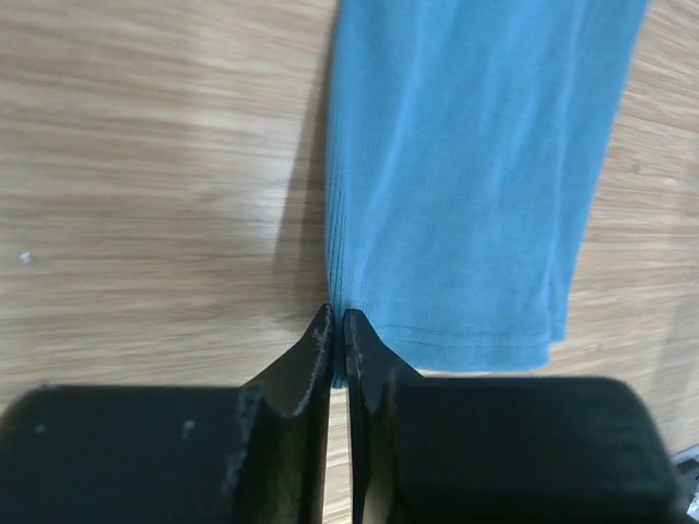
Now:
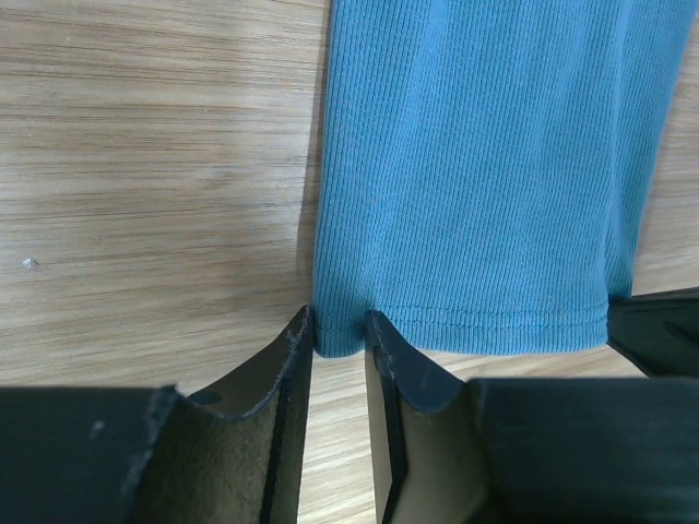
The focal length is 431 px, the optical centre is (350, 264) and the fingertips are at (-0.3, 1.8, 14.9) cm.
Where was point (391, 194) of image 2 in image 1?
[374, 222]
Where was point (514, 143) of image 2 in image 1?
[476, 184]
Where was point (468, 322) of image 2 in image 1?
[430, 341]
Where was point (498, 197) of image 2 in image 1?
[460, 229]
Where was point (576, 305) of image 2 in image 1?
[524, 329]
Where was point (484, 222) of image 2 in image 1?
[447, 251]
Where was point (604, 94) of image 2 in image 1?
[551, 149]
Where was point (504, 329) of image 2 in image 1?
[461, 348]
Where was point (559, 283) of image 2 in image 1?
[510, 309]
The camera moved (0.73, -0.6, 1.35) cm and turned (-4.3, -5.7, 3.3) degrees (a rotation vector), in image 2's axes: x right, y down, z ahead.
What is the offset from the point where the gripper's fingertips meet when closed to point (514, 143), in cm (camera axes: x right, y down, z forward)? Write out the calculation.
Same point in image 1: (476, 184)
Lens distortion: small
With the camera's turn undone = (476, 184) rotated by (4.3, 5.7, -3.3) degrees = (521, 138)
Disparity in x = 521 - 514 = 7 px, too small to triangulate
Depth by eye ≈ 15.5 cm
Right of the camera = (x - centre x) × depth / focal length = (514 - 350) × 15.5 / 431 = 5.9 cm
Down from the camera = (y - centre y) × depth / focal length = (143 - 264) × 15.5 / 431 = -4.4 cm
Offset = (right, down, depth) - fingertips = (5.9, -4.4, 15.5) - (-0.3, 1.8, 14.9) = (6.2, -6.2, 0.6) cm
Between the fingers? no
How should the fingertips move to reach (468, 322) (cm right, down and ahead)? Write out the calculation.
Same point in image 1: (430, 341)
Lens distortion: small
With the camera's turn undone = (430, 341) rotated by (4.3, 5.7, -3.3) degrees = (478, 303)
Disparity in y = 303 - 322 = -19 px
Pixels from centre = 303 - 264 = 39 px
Depth = (focal length × move down - pixels from centre × move ahead) / disparity = (431 × (-0.6) - 39 × 1.35) / (-19) = (-258.6 - 52.65) / (-19) = -311.25 / (-19) = 16.4 cm
Right of the camera = (x - centre x) × depth / focal length = (468 - 350) × 16.4 / 431 = 4.5 cm
Down from the camera = (y - centre y) × depth / focal length = (322 - 264) × 16.4 / 431 = 2.2 cm
Offset = (right, down, depth) - fingertips = (4.5, 2.2, 16.4) - (-0.3, 1.8, 14.9) = (4.8, 0.4, 1.5) cm
Between the fingers? maybe
